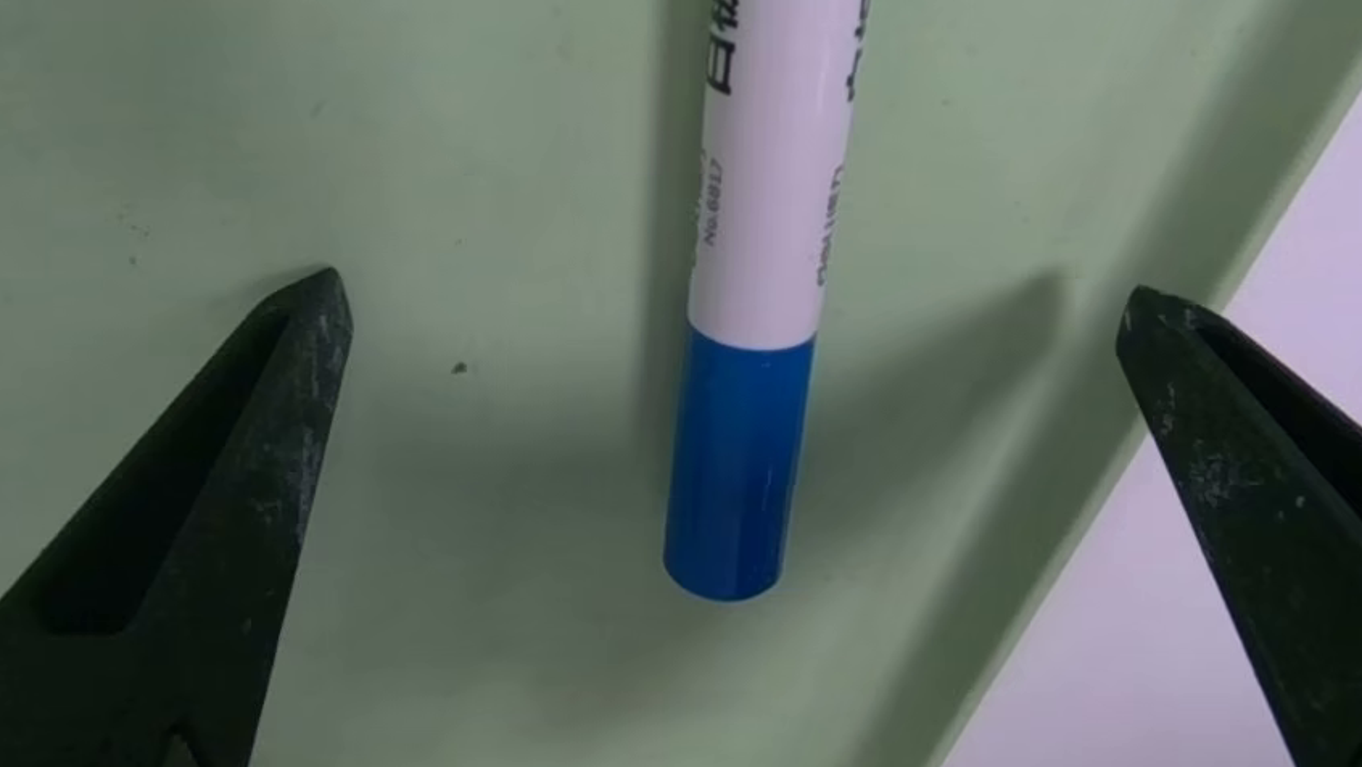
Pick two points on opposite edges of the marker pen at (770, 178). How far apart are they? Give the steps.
Actual size ≈ 1.5 cm
Edges: (701, 172), (839, 185)
Apparent size = √((839 - 701)² + (185 - 172)²) = 139 px
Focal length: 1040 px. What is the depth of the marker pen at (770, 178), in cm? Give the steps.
Distance from the camera = focal length × actual size / apparent size = 1040 × 1.5 / 139 = 11.2 cm
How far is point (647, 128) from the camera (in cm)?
12.0
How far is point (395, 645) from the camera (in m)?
0.154
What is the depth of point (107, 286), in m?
0.122
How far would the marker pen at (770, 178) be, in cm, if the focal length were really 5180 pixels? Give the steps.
Distance from the camera = focal length × actual size / apparent size = 5180 × 1.5 / 139 = 55.9 cm
